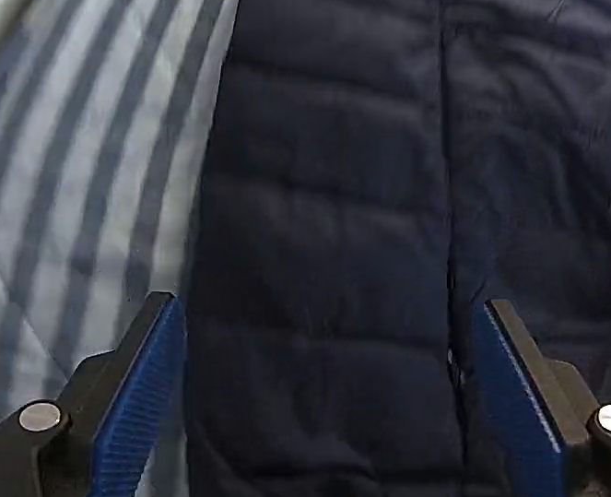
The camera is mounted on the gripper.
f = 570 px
1. nearer the camera? the surface at (413, 87) or the surface at (324, 221)
The surface at (324, 221) is in front.
2. how far away is the surface at (311, 218) from the surface at (413, 87)
(Unit: millimetres)
Somewhere around 88 millimetres.
3. Compute the depth of the surface at (491, 484) in camera coordinates. (Unit: millimetres)
Approximately 201 millimetres.
4. Please tell me the depth of the surface at (452, 413) as seen from the camera. (Unit: millimetres)
210 millimetres or so.
